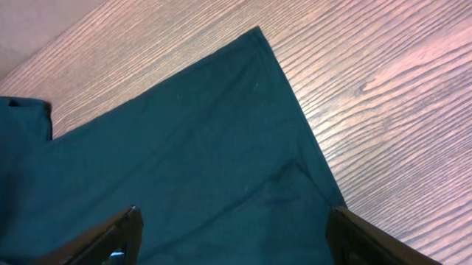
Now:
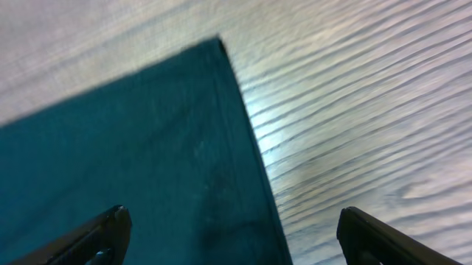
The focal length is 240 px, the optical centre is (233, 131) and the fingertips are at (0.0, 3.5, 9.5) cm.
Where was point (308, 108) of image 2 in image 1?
[305, 55]
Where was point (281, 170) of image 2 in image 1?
[296, 89]
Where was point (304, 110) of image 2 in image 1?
[303, 57]
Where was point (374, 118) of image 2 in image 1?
[341, 54]
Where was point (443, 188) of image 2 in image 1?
[383, 82]
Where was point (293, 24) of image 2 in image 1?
[290, 13]
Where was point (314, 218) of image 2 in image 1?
[317, 109]
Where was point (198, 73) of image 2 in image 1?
[250, 47]
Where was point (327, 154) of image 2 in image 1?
[319, 76]
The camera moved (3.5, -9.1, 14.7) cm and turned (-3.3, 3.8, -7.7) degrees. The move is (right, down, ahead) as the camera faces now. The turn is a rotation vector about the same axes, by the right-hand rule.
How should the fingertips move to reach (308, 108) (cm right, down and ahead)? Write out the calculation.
In image 1: (305, 55)
Lens distortion: small
Corrected for the turn = (305, 55) rotated by (3.3, -3.8, 7.7) degrees = (300, 51)
Shift in y = 51 - 108 = -57 px
Pixels from centre = 51 - 131 = -80 px
Depth = (focal length * move down - pixels from centre * move ahead) / shift = (240 * (-9.1) - (-80) * 14.7) / (-57) = (-2184 - (-1176)) / (-57) = -1008 / (-57) = 17.7 cm
Right of the camera = (x - centre x) * depth / focal length = (308 - 233) * 17.7 / 240 = 5.5 cm
Down from the camera = (y - centre y) * depth / focal length = (108 - 131) * 17.7 / 240 = -1.7 cm
Offset = (right, down, depth) - fingertips = (5.5, -1.7, 17.7) - (0.0, 3.5, 9.5) = (5.5, -5.2, 8.2) cm
Between the fingers? no
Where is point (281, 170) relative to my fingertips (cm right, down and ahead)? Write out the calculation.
In image 1: (296, 89)
Lens distortion: small
Corrected for the turn = (296, 89) rotated by (3.3, -3.8, 7.7) degrees = (286, 83)
Shift in y = 83 - 170 = -87 px
Pixels from centre = 83 - 131 = -48 px
Depth = (focal length * move down - pixels from centre * move ahead) / shift = (240 * (-9.1) - (-48) * 14.7) / (-87) = (-2184 - (-705.6)) / (-87) = -1478.4 / (-87) = 17.0 cm
Right of the camera = (x - centre x) * depth / focal length = (281 - 233) * 17.0 / 240 = 3.4 cm
Down from the camera = (y - centre y) * depth / focal length = (170 - 131) * 17.0 / 240 = 2.8 cm
Offset = (right, down, depth) - fingertips = (3.4, 2.8, 17.0) - (0.0, 3.5, 9.5) = (3.4, -0.7, 7.5) cm
Between the fingers? no
